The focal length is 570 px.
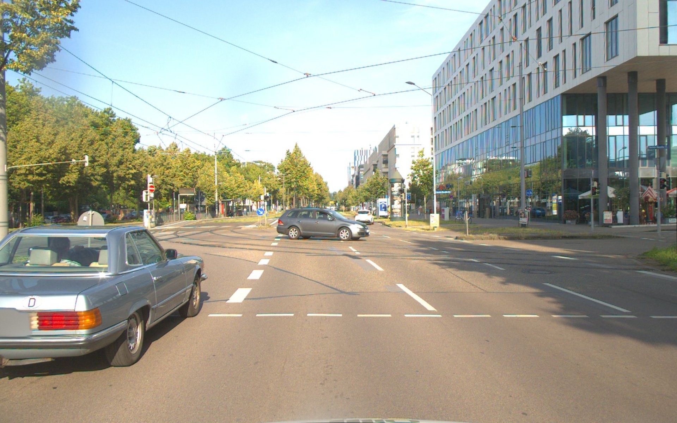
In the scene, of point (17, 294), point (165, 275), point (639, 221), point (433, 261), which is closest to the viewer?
point (17, 294)

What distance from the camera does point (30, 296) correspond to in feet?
14.5

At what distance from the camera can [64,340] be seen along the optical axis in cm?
429

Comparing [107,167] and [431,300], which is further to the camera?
[107,167]

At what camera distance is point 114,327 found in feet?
15.6

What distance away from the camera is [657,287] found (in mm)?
10662

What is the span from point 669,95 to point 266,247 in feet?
141

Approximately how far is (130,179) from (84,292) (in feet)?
256

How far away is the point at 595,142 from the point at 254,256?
1588 inches

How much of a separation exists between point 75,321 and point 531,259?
1397 centimetres

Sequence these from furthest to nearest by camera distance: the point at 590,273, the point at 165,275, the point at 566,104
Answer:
the point at 566,104, the point at 590,273, the point at 165,275

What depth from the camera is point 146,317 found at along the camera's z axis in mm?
5685

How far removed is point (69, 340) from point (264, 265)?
10476mm

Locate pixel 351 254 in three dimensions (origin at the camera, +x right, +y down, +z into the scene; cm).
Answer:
(23, 141, 1831)

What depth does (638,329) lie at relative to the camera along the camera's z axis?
23.8 feet

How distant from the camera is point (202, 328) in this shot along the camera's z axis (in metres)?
7.24

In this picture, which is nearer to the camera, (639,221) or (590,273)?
(590,273)

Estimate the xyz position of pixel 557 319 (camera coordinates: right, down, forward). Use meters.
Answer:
(2.96, 1.47, 7.90)

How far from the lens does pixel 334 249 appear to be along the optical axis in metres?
20.2

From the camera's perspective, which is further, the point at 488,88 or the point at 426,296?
the point at 488,88

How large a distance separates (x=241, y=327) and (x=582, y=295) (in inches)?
236

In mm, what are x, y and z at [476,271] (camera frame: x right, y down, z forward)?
(3084, 1411, 13287)

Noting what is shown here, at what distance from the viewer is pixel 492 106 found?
70307mm
